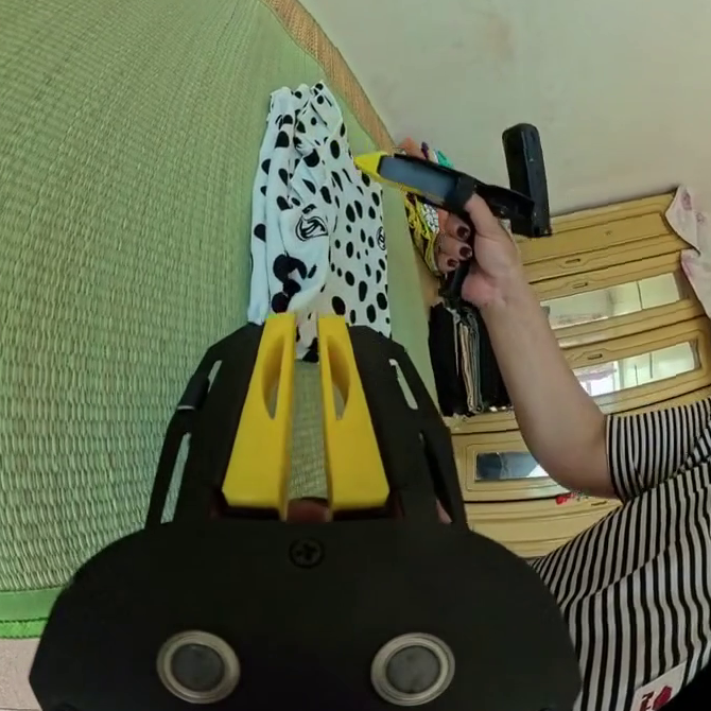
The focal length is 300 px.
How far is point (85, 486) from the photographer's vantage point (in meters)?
0.091

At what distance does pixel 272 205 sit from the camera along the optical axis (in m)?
0.208

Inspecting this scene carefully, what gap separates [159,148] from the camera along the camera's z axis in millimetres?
140

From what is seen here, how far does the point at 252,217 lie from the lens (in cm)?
22.1

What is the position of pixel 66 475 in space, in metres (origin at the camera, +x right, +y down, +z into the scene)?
(-0.121, 0.057, 0.083)

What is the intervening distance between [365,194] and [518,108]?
0.820 metres

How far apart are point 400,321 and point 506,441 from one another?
1.202 m

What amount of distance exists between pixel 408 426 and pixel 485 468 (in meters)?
1.570

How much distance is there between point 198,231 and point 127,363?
0.334ft

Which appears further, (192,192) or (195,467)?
(192,192)

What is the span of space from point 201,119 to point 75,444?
0.247 metres

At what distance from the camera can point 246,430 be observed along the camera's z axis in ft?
0.246

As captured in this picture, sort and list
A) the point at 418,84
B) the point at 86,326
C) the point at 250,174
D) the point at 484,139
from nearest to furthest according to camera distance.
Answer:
the point at 86,326
the point at 250,174
the point at 418,84
the point at 484,139

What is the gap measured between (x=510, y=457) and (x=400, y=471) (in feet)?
5.167

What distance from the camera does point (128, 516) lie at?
106 millimetres

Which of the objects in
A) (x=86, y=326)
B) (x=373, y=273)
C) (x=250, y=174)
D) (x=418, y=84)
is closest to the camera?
(x=86, y=326)

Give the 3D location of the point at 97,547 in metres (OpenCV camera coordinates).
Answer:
(-0.113, 0.094, 0.087)

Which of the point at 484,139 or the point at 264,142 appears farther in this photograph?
the point at 484,139

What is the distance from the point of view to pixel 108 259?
114 mm

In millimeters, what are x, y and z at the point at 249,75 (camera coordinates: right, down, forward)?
(-104, -306, 222)

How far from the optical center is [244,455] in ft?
0.228

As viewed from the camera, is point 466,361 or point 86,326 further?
point 466,361

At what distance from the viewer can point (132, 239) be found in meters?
0.127
